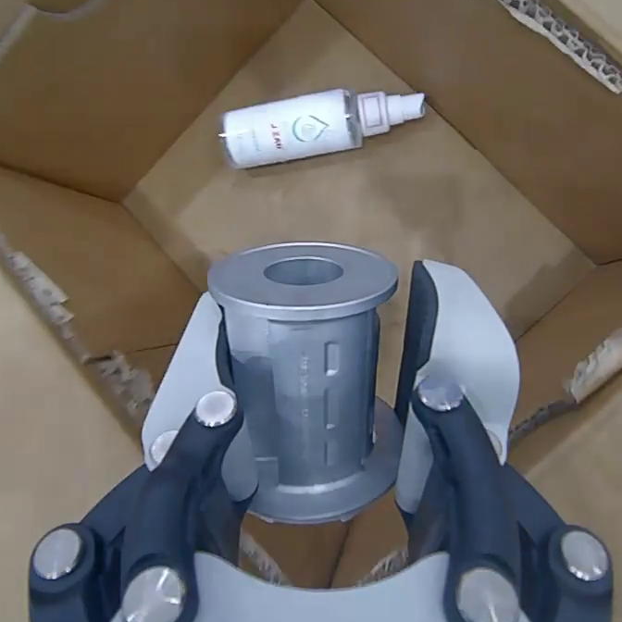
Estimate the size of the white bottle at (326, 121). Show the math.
True size ≈ 13.9 cm
Edges: (222, 141), (423, 104)
Size in pixels = √((423 − 222)² + (141 − 104)²) = 204 px
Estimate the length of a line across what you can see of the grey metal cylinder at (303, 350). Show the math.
True size ≈ 7.2 cm
Edges: (302, 242), (307, 522)
Size in pixels = √((307 − 302)² + (522 − 242)²) = 280 px
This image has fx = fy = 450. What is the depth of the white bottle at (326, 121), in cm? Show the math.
Depth = focal length × true size / size in pixels = 450 × 13.9 / 204 = 30.7 cm
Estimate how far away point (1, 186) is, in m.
0.254
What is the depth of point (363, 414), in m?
0.112
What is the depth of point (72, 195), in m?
0.317
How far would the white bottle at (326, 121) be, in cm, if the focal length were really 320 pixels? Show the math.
Depth = focal length × true size / size in pixels = 320 × 13.9 / 204 = 21.8 cm
